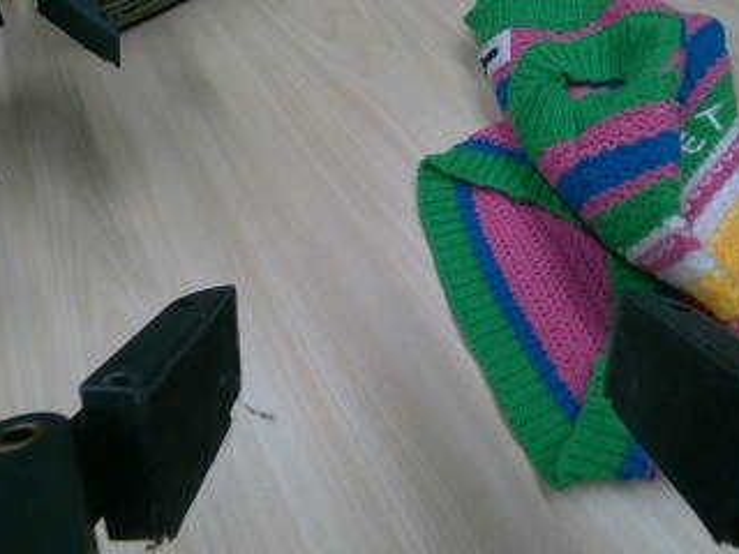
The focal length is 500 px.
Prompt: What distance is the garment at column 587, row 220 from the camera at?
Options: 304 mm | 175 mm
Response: 175 mm

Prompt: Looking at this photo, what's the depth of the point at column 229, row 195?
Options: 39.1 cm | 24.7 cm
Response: 24.7 cm

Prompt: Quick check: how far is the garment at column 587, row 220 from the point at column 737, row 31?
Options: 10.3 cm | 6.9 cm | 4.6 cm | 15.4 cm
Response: 15.4 cm

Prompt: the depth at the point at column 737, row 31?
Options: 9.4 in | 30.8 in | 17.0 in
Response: 9.4 in

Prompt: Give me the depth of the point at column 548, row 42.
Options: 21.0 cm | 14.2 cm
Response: 21.0 cm

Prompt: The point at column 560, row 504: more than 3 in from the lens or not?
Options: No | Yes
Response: Yes

